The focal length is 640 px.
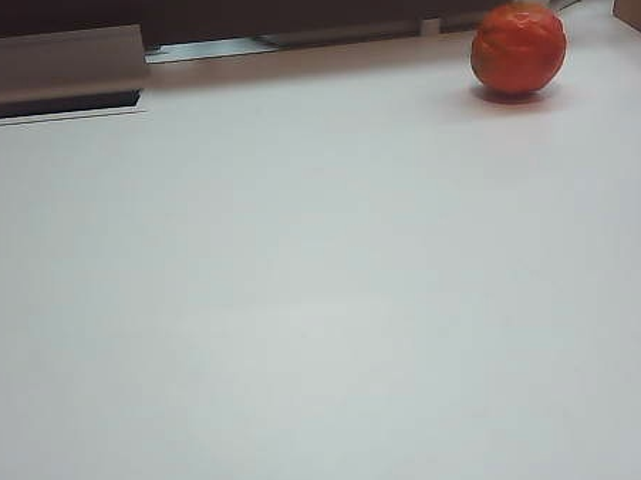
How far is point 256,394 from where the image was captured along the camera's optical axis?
0.297m

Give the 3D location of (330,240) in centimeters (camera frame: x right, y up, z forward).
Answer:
(0.6, 0.0, 40.5)

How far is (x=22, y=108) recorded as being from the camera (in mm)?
673

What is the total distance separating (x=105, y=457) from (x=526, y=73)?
0.455 meters

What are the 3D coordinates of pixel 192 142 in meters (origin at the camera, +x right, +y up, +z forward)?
(-0.110, 0.083, 0.556)

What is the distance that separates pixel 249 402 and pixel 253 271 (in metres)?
0.106

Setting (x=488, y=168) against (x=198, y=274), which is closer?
(x=198, y=274)

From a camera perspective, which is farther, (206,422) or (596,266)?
(596,266)

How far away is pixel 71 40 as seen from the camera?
700 mm

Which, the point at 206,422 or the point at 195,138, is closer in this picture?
the point at 206,422

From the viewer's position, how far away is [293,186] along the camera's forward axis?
1.548ft

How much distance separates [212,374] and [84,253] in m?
0.154

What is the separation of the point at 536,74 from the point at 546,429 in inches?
14.79

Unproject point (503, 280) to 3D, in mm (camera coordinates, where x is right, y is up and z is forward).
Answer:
(101, -22, 357)

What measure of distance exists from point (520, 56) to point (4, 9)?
533 mm

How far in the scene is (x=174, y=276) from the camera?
15.11 inches

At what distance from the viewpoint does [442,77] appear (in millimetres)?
645

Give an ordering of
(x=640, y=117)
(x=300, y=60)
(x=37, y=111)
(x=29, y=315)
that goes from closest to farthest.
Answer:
(x=29, y=315), (x=640, y=117), (x=37, y=111), (x=300, y=60)

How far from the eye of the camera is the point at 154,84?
699 millimetres

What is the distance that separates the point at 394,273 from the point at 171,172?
0.727ft

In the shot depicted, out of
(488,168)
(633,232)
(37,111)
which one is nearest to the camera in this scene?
(633,232)

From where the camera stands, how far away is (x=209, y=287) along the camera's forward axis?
37.1 centimetres

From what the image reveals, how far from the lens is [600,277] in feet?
1.160
